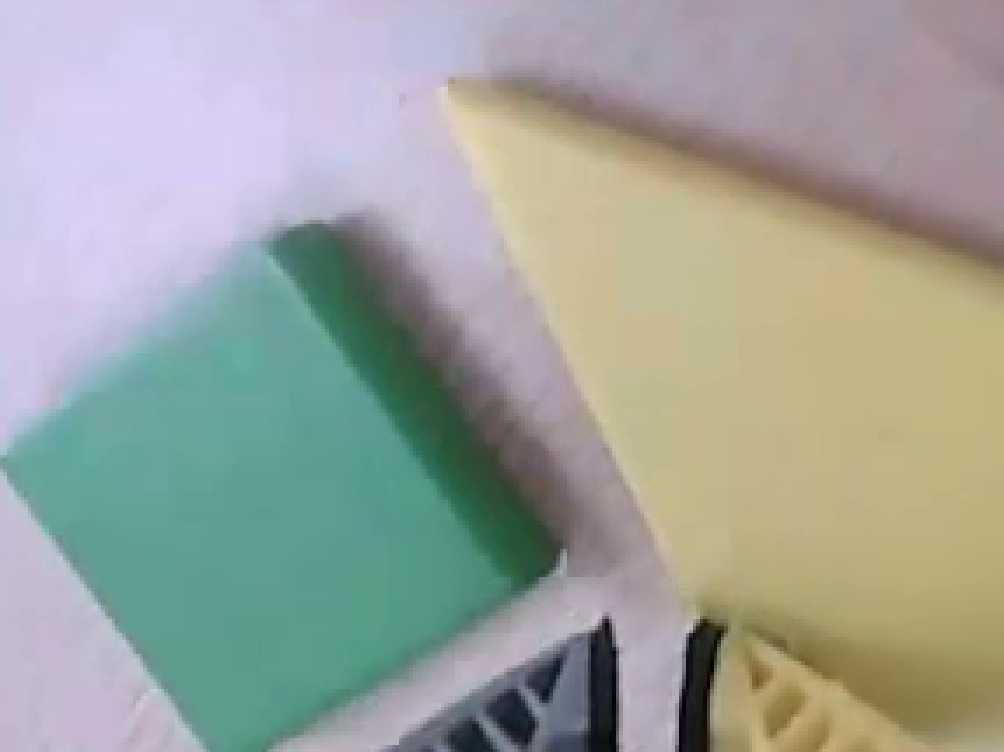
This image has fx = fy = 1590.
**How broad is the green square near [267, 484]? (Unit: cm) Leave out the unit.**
3.6

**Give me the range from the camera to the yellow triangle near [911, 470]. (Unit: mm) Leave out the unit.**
122

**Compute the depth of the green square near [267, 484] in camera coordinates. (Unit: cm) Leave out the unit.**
12.9

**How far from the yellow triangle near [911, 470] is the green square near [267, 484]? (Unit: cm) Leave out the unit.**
5.2

